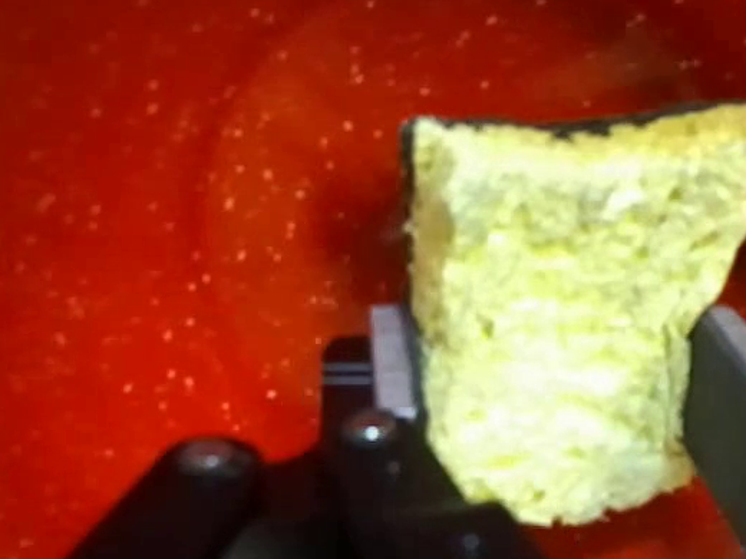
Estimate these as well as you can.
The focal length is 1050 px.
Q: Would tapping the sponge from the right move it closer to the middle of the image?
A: Yes
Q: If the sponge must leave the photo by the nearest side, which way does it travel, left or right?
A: Right
